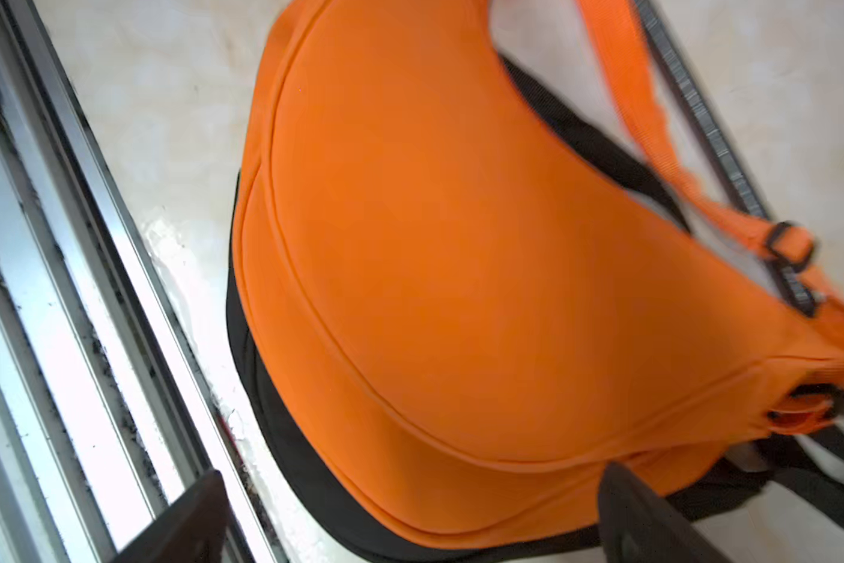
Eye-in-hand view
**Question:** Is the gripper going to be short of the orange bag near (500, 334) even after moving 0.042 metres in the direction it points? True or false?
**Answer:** true

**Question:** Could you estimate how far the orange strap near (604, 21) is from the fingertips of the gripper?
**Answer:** 0.270 metres

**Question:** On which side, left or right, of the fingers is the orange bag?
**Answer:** right

